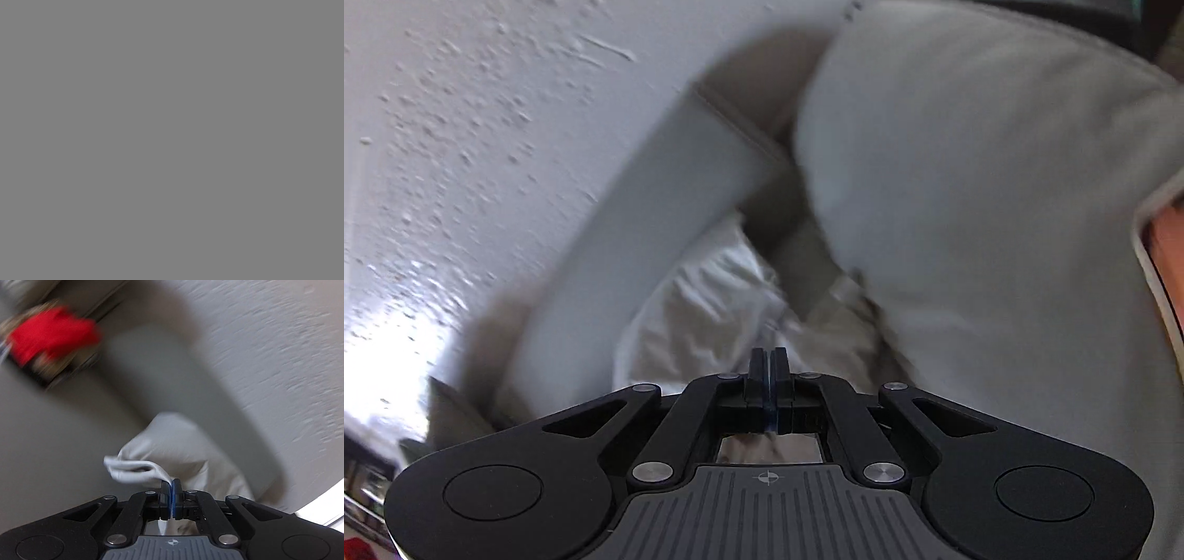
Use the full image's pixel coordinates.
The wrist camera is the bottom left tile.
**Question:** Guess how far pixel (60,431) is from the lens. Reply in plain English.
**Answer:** Looking through the camera, pixel (60,431) is about 0.331 m away.

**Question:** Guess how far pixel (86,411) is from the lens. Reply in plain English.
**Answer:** Looking through the camera, pixel (86,411) is about 0.429 m away.

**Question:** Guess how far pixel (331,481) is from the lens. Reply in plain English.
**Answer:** Looking through the camera, pixel (331,481) is about 0.664 m away.

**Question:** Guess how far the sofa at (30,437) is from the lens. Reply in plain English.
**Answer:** Looking through the camera, the sofa at (30,437) is about 0.266 m away.

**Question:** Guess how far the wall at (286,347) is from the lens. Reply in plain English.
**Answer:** Looking through the camera, the wall at (286,347) is about 0.585 m away.

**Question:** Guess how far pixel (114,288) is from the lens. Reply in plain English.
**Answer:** Looking through the camera, pixel (114,288) is about 0.528 m away.

